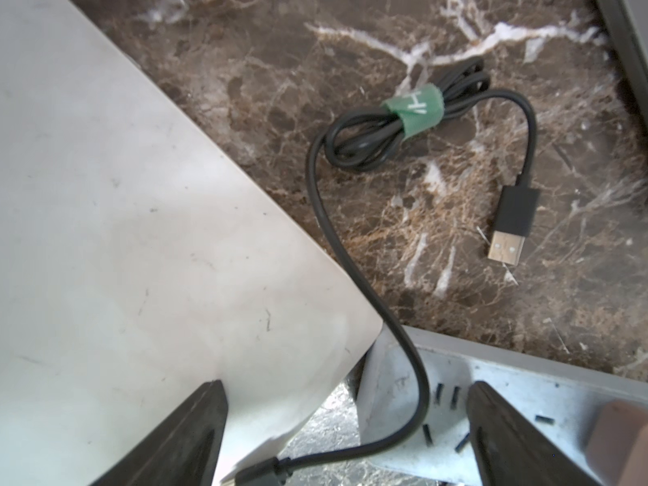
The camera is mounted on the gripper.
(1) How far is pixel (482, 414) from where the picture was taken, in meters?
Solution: 0.081m
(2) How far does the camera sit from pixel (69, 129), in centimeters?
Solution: 9.1cm
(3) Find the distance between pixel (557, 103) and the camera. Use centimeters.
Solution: 12.3cm
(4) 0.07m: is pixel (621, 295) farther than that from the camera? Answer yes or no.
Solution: yes
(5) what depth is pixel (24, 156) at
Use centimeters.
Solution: 9.1cm
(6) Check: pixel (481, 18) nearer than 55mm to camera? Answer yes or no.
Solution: no
